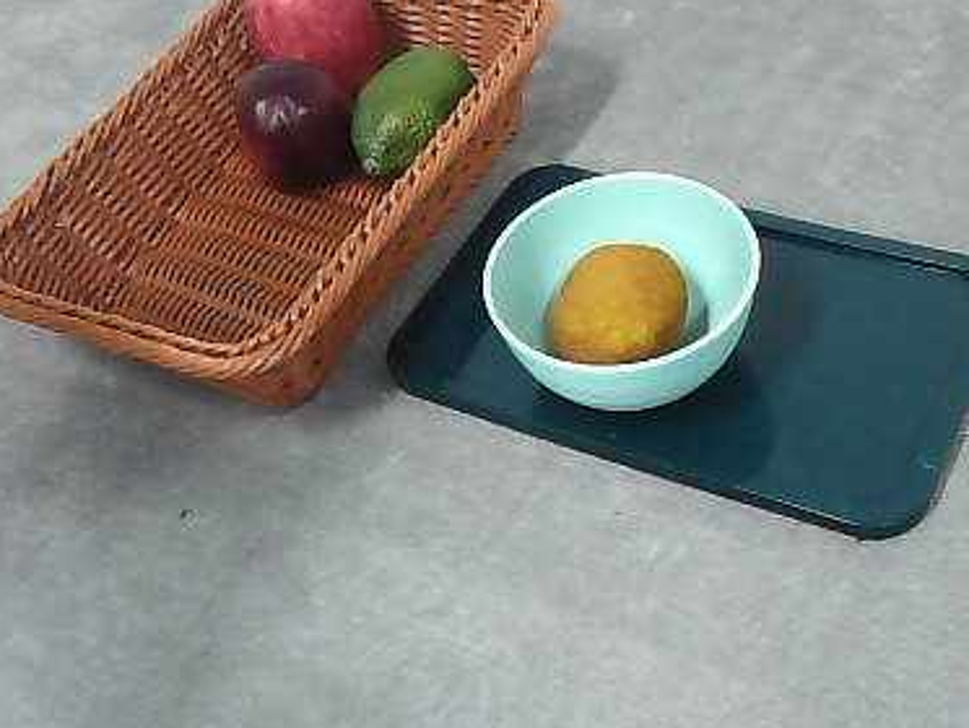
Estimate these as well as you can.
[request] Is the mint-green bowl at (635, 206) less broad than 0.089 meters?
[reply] no
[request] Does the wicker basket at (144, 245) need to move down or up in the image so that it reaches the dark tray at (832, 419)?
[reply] down
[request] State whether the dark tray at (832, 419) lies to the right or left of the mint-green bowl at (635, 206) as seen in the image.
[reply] right
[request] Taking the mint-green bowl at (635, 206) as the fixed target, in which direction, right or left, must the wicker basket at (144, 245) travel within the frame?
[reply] right
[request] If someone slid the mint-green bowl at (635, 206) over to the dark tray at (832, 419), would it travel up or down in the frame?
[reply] down
